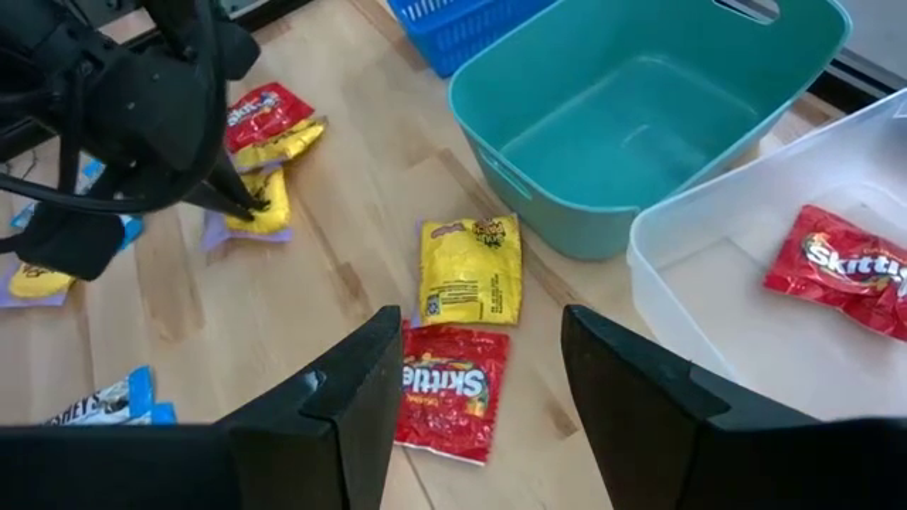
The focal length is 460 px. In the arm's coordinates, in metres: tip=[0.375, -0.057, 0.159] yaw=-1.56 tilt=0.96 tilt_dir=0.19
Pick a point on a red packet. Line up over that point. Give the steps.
Red packet: pixel (836, 269)
Spot straight below the gripper: (545, 453)
Offset right in the picture ≈ 0.165 m
Offset up in the picture ≈ 0.082 m
Picture right, in the arm's axes = (cos(yaw), sin(yaw)) = (cos(-1.56), sin(-1.56)) = (0.011, -1.000)
Picture up, in the arm's axes = (-sin(yaw), cos(yaw)) = (1.000, 0.011)
Move = offset right · picture right + offset up · picture up = 0.165 · (0.011, -1.000) + 0.082 · (1.000, 0.011) = (0.084, -0.164) m
Goal = tip + move = (0.375, -0.057) + (0.084, -0.164) = (0.459, -0.221) m
Length of the move = √(0.084² + (-0.164)²) = 0.184 m
Lined up already (within 0.02 m)? 0.184 ≥ 0.02, so no
